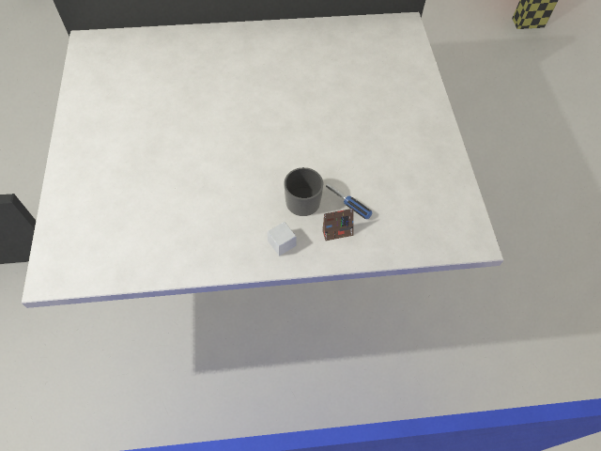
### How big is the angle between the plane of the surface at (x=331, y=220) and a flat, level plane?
~69 deg

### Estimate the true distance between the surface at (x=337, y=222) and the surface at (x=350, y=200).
~7.8 cm

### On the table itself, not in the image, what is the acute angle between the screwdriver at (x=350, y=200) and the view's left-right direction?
~41 deg

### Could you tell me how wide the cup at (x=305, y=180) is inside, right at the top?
~7.6 cm

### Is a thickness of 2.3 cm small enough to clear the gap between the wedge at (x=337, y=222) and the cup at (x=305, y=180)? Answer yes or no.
yes

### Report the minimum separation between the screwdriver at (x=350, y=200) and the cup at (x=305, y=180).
~2.1 cm

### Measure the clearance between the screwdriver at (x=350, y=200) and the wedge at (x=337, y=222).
~2.8 cm

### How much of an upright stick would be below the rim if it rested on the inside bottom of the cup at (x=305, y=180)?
~6.7 cm

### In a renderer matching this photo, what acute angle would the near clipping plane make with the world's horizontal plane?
~31 deg

